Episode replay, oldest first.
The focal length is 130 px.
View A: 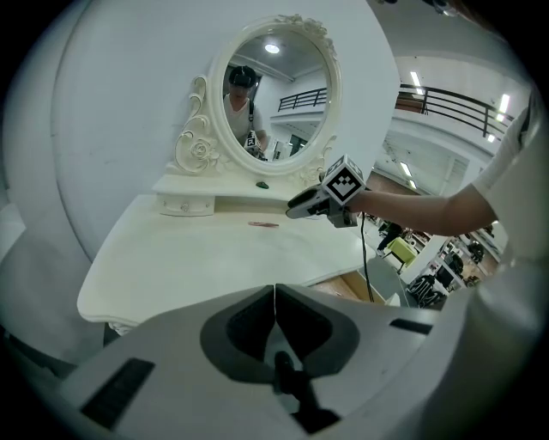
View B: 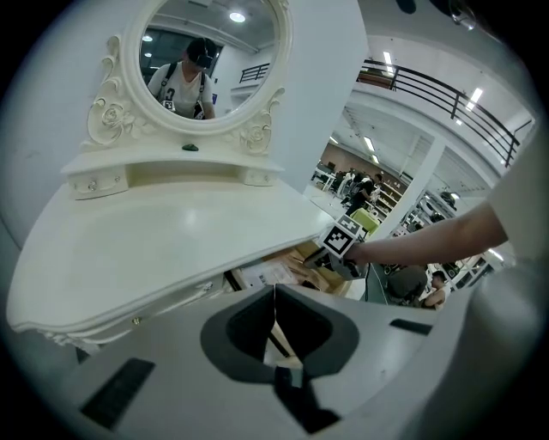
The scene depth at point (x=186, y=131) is 31.7 cm.
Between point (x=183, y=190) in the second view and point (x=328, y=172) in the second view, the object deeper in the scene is point (x=328, y=172) in the second view.
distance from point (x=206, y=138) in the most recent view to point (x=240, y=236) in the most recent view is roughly 37.6 cm
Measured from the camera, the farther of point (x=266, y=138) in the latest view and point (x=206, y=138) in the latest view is point (x=266, y=138) in the latest view.
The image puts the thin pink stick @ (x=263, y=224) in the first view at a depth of 45.6 cm.
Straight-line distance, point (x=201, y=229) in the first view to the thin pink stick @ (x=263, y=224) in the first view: 20.7 cm.
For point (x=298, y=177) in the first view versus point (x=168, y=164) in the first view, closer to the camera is point (x=168, y=164) in the first view.
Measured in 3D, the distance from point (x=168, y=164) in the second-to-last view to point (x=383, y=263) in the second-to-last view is 336.2 cm.
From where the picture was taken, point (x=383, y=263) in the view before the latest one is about 212.7 cm away.
